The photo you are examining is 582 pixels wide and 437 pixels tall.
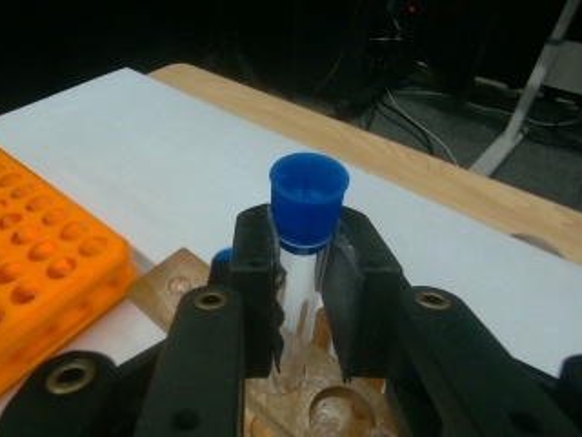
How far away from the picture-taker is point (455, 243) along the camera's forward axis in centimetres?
32.3

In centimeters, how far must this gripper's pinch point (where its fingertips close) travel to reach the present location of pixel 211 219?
23.0

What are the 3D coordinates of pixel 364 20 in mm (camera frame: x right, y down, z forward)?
(262, -711, 1442)

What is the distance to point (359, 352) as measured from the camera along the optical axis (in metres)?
0.080

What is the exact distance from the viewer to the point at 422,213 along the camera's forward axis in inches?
13.65

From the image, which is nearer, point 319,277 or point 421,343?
point 421,343

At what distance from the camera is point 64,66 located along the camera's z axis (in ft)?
3.757

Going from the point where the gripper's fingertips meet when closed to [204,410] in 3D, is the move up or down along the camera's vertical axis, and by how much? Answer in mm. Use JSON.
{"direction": "down", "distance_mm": 17}

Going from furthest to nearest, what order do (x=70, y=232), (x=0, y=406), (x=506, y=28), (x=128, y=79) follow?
(x=506, y=28)
(x=128, y=79)
(x=70, y=232)
(x=0, y=406)

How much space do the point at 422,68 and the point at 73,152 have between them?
2.024 metres

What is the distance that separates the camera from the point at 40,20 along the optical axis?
1031mm

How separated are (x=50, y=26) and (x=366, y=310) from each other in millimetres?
1328

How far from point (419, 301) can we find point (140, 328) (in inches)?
8.91

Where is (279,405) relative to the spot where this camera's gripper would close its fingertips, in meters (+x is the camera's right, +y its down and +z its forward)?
(-0.004, 0.060, 0.027)

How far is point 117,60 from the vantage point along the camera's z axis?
4.242 ft

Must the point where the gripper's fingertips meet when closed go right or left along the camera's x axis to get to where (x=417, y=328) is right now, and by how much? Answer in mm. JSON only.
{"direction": "right", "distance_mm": 20}

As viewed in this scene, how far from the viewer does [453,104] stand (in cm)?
189.0

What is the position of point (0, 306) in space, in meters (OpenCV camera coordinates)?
(-0.160, 0.049, 0.205)

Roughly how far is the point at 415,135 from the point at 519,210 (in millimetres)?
1369

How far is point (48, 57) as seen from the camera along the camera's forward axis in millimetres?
1092

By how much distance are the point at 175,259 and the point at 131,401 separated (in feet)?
0.429

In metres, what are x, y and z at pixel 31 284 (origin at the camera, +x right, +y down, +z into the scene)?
(-0.152, 0.039, 0.220)

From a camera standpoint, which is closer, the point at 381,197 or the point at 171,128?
the point at 381,197

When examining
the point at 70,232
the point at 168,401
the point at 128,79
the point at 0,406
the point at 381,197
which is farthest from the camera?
the point at 128,79

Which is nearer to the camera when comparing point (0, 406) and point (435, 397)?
point (435, 397)

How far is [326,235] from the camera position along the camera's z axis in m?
0.080

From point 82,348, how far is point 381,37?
1.747m
